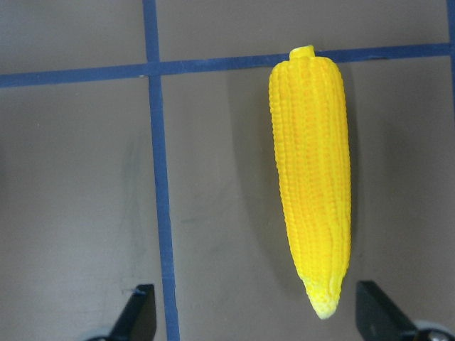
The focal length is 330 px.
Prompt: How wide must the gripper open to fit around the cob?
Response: Something like 4.8 cm.

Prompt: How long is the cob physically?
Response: Looks like 18.9 cm.

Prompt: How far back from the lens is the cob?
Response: The camera is 21.7 cm from the cob.

